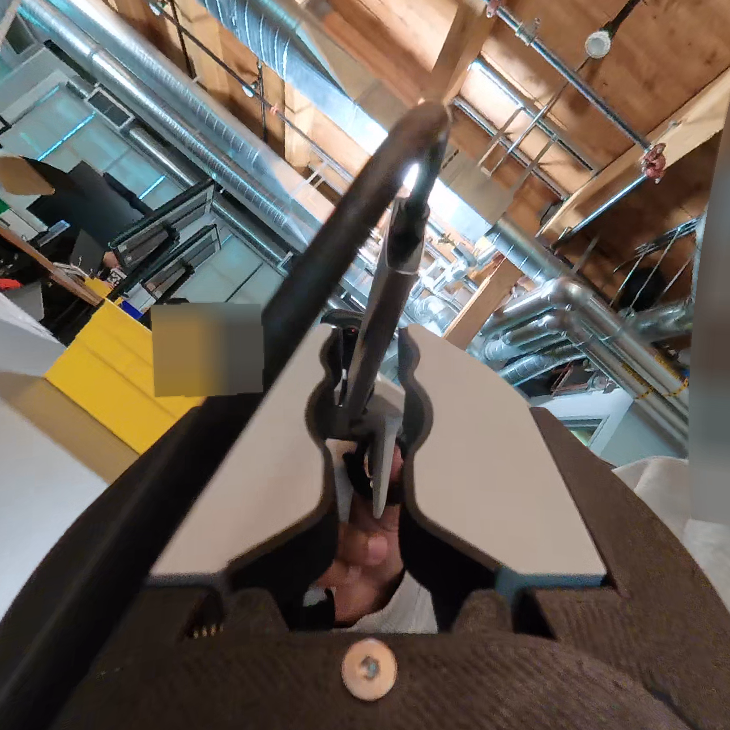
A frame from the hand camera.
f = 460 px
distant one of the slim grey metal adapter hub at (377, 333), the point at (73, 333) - the point at (73, 333)
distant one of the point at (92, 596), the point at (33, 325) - the point at (33, 325)
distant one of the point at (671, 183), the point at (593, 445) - the point at (593, 445)
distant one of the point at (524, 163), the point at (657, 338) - the point at (524, 163)
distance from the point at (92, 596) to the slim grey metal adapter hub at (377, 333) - 0.1 m
